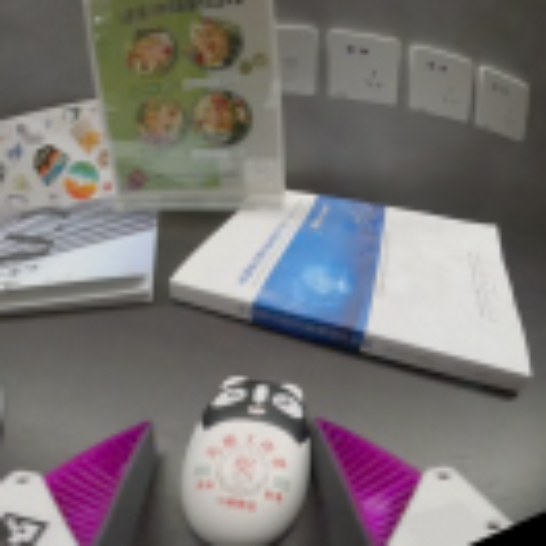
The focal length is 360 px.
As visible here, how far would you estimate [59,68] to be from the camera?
0.391 meters

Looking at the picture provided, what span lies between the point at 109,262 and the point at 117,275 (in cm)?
4.4

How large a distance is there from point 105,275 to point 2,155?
1.119 feet

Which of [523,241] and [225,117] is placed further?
[523,241]

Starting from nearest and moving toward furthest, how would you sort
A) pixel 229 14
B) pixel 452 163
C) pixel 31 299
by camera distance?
pixel 31 299
pixel 229 14
pixel 452 163

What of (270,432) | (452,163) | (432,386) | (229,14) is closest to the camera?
(270,432)

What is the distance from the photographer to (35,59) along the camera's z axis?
14.92 inches

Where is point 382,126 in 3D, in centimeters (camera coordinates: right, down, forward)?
(14.3, -18.5, 41.7)

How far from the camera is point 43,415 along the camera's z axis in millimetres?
187

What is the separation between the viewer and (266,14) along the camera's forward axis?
0.963 ft

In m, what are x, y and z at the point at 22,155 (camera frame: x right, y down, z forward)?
(-0.358, -0.180, 0.416)

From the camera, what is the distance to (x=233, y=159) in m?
0.386

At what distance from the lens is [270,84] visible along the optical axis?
0.337 meters

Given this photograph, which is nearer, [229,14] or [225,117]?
[229,14]

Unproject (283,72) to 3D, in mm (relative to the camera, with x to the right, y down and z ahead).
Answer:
(20, -243, 392)

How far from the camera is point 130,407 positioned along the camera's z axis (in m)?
0.204

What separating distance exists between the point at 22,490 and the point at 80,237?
0.331 metres

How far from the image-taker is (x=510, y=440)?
18.7 cm

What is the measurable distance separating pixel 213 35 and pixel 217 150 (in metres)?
0.132

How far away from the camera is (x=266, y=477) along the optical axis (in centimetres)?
12.1

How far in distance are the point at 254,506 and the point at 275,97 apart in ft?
1.161

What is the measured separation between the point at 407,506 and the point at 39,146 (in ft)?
1.839

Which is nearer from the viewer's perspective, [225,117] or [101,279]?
[101,279]
